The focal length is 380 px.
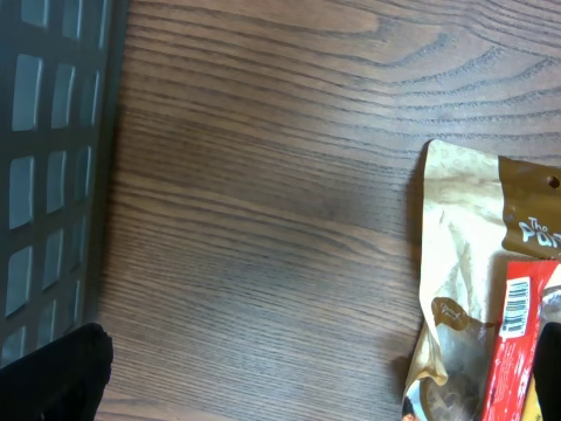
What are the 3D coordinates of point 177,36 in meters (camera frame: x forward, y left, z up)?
(0.230, 0.060, 0.102)

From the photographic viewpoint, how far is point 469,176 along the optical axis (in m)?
0.224

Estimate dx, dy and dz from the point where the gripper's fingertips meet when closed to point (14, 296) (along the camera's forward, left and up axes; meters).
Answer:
(0.066, 0.114, 0.000)

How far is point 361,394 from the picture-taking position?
0.265 meters

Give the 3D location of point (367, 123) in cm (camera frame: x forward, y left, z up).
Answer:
(22.7, -5.3, 5.3)

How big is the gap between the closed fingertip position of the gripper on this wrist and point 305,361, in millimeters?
184

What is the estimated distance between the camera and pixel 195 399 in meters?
0.279

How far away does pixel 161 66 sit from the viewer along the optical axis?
234 millimetres

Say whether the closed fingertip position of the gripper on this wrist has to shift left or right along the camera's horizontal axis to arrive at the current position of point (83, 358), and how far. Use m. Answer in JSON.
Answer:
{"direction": "left", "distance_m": 0.049}

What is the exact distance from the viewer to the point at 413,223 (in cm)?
23.6

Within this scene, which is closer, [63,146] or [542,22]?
[63,146]

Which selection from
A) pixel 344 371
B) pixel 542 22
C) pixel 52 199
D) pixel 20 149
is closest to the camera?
pixel 20 149

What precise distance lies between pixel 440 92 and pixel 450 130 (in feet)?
0.076

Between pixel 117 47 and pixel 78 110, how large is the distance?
0.205 feet

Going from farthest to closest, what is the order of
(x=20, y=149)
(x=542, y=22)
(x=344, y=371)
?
(x=344, y=371) > (x=542, y=22) > (x=20, y=149)

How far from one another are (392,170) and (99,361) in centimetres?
18.9

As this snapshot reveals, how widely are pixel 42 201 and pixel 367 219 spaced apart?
0.171m

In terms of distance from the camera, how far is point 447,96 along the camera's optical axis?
0.219m

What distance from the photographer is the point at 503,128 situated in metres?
0.219

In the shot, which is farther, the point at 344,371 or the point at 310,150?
the point at 344,371

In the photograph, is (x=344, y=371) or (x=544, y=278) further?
(x=344, y=371)

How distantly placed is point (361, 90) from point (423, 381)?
191mm

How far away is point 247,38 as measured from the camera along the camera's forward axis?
8.87 inches

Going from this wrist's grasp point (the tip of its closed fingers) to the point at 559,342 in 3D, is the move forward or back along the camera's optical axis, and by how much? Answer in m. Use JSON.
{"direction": "back", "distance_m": 0.021}

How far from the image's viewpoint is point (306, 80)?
0.226 m

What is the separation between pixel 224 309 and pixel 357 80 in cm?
17.1

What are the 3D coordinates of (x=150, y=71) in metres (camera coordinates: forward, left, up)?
(0.235, 0.078, 0.083)
